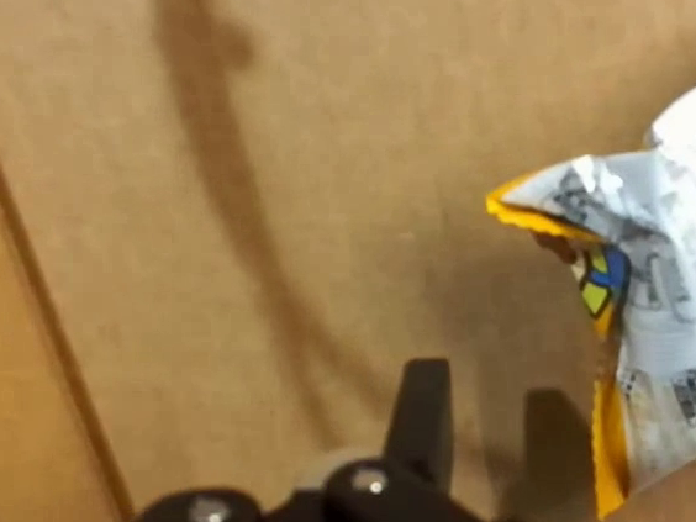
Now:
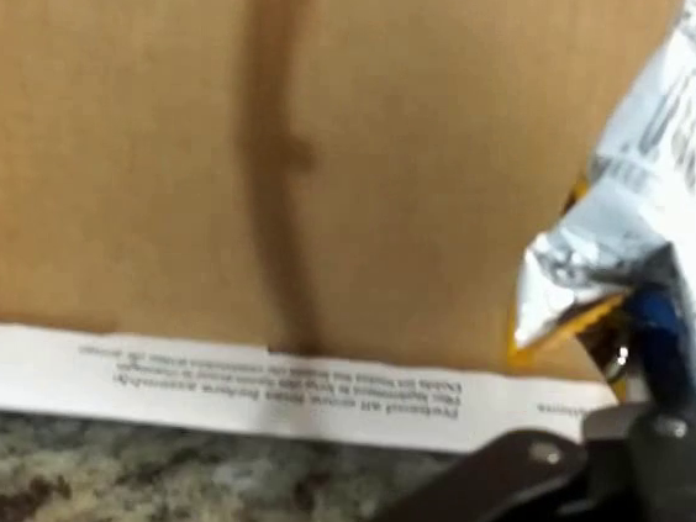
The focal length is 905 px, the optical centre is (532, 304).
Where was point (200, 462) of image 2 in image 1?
out of view
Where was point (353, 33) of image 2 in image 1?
[516, 318]
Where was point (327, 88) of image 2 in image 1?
[503, 380]
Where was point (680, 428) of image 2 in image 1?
on the gripper
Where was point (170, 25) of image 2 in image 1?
[327, 373]
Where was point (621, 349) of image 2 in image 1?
moved
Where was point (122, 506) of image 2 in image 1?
out of view
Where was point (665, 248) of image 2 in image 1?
moved
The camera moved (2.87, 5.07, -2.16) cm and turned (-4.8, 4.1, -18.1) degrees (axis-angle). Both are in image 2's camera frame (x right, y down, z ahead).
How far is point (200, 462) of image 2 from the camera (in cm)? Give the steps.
Match in image 1: out of view, so can't triangulate
Depth by eye: about 24.6 cm
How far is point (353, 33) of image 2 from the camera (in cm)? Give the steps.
Match in image 1: (516, 318)
Lens distortion: small
With the camera's turn undone = (516, 318) rotated by (4.8, -4.1, 18.1) degrees = (460, 227)
Shift in y = 227 - 33 = 194 px
Pixels from centre = 227 - 304 = -77 px
Depth = (focal length * move down - pixels from centre * move ahead) / shift = (905 * 5.07 - (-77) * (-2.16)) / 194 = (4588.35 - 166.32) / 194 = 4422.03 / 194 = 22.8 cm
